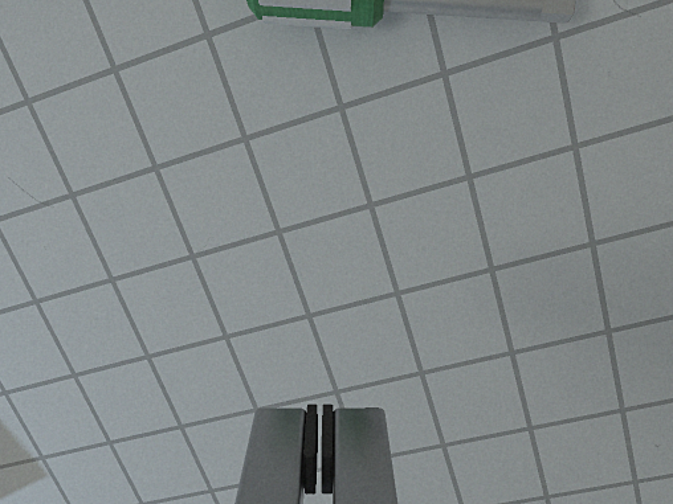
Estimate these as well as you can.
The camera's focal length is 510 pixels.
**How far away from the viewer does the spot at pixel column 472, row 91 sit?**
17.9 cm

**How far away from the viewer does the screwdriver located at column 374, row 7 sit?**
15.7 cm

**How far away from the viewer does the spot at pixel column 420, row 107 sit?**
18.2 cm

**How far away from the viewer does the spot at pixel column 213, row 250 sit?**
20.7 cm

**How far away from the viewer does the spot at pixel column 527, row 250 sit?**
19.5 cm

**How far away from the viewer does the spot at pixel column 127, row 111 sit?**
19.2 cm

**distance camera the spot at pixel column 290, row 348**
21.8 cm

**In this image, is the spot at pixel column 228, row 205 over 11 cm away from the camera? Answer yes or no.**
yes

